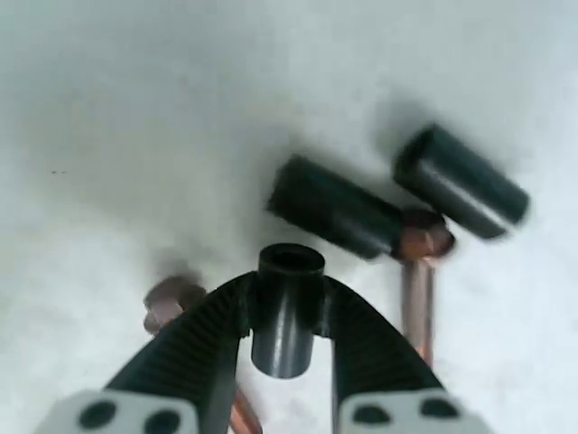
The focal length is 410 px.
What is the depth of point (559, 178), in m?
0.141
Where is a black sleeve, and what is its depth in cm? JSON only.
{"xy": [287, 330], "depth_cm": 11.8}
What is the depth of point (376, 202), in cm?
13.4
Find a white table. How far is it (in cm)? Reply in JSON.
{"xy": [107, 108], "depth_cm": 12.1}
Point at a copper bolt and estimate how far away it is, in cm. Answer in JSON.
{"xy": [420, 270], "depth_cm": 14.4}
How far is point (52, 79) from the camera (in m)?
0.117
